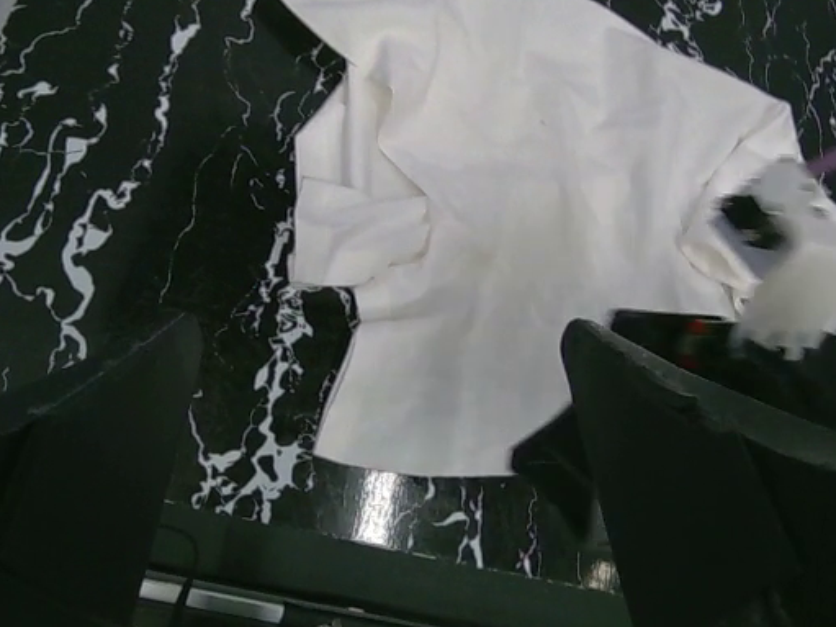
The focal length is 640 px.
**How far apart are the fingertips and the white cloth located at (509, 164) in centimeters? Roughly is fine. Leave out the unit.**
35

